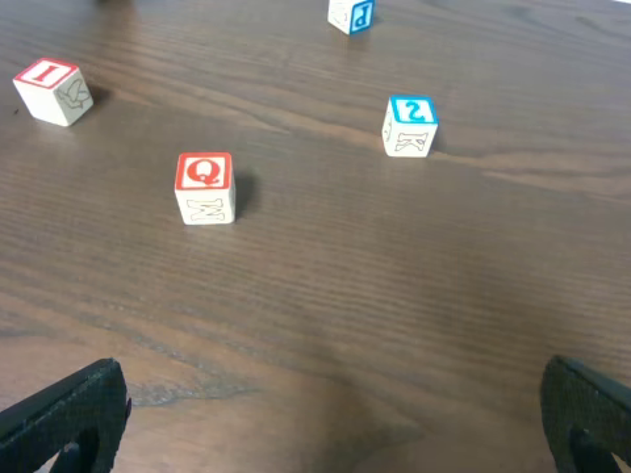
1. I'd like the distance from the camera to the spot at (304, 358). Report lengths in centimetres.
21.4 cm
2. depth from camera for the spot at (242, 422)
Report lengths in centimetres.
19.5 cm
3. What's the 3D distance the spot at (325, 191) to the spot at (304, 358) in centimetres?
11.3 cm
